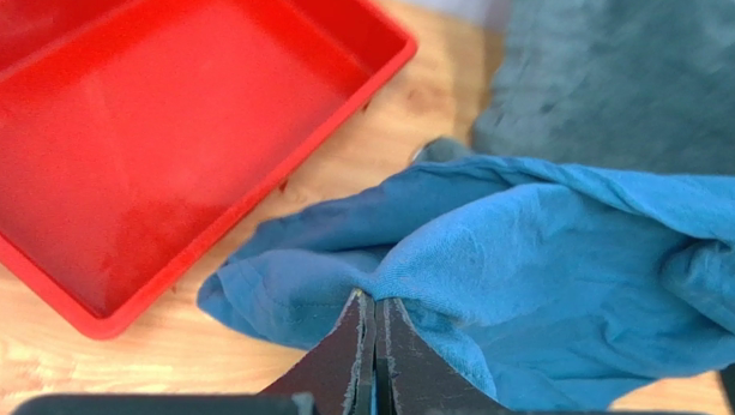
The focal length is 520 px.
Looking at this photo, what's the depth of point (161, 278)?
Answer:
398 millimeters
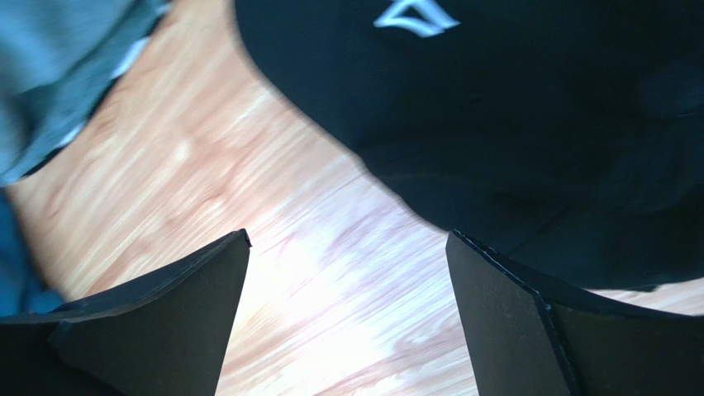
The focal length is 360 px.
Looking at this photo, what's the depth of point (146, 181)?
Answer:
304 millimeters
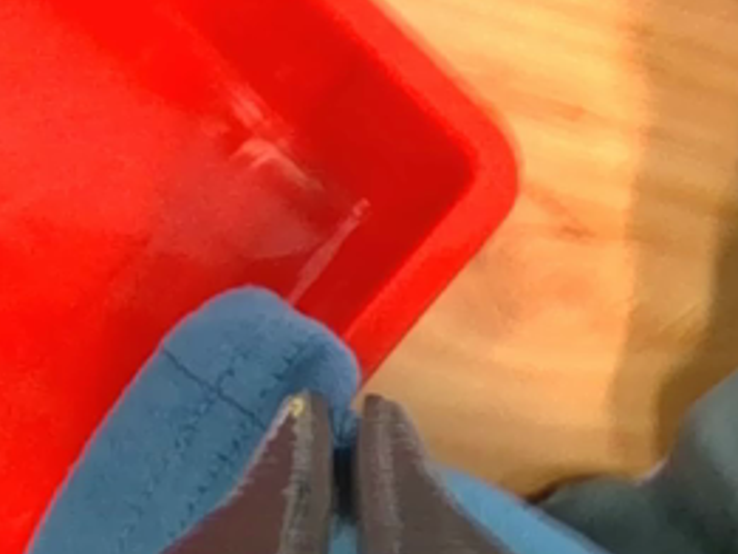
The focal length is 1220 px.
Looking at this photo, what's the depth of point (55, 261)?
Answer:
373 millimeters
